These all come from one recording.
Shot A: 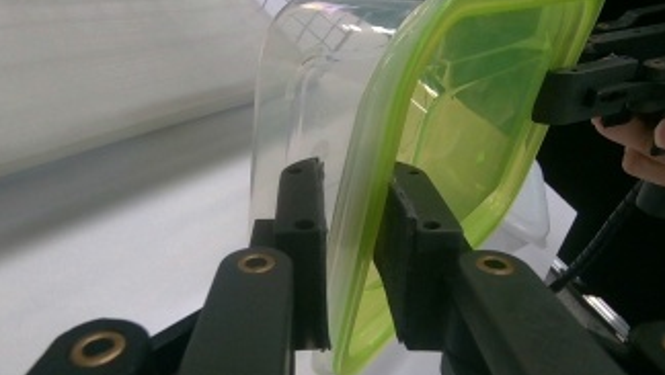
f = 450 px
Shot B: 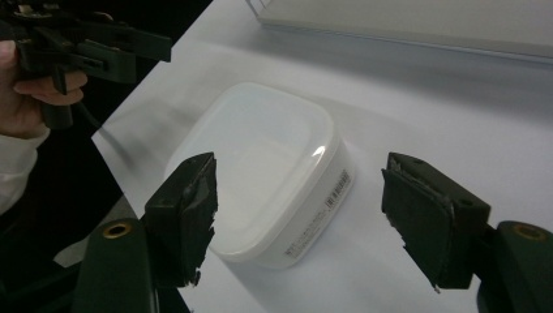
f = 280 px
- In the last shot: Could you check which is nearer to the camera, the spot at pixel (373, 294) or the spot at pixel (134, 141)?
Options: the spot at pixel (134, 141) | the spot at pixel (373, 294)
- the spot at pixel (373, 294)
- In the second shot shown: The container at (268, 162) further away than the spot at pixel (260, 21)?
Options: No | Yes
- No
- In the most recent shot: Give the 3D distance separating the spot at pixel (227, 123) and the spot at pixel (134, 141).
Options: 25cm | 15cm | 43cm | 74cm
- 25cm
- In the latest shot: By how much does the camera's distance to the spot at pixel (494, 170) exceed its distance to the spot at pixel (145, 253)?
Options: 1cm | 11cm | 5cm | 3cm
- 11cm
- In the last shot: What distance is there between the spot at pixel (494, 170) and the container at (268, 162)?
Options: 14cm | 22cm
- 14cm
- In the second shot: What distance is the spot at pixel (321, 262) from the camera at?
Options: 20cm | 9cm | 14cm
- 20cm
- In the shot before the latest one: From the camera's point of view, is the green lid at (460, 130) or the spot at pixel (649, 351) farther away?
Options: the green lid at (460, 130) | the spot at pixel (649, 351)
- the green lid at (460, 130)
